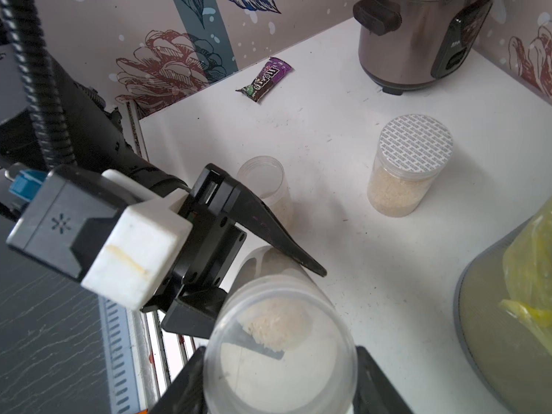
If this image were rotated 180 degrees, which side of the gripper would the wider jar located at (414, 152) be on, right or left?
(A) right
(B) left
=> B
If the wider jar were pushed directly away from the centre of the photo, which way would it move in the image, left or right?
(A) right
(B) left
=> A
